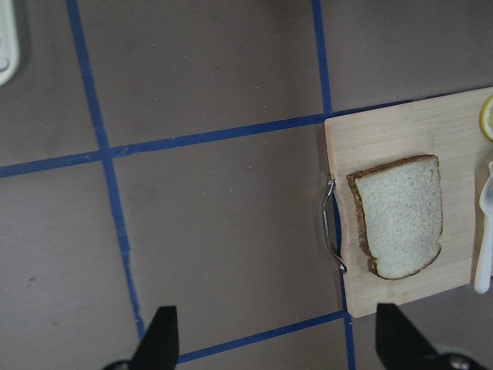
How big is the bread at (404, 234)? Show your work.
True span ≈ 13.8 cm
Edges: (391, 162), (412, 275)
Span in the image = √((412 - 391)² + (275 - 162)²) = 115 px
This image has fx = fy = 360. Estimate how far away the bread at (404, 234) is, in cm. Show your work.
Distance = focal length · true span / span in the image = 360 · 13.8 / 115 = 43.2 cm
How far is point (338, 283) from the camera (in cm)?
43.1
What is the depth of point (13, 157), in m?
0.333
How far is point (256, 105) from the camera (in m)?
0.374
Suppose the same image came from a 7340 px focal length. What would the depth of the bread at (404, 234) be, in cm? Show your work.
Distance = focal length · true span / span in the image = 7340 · 13.8 / 115 = 880.8 cm
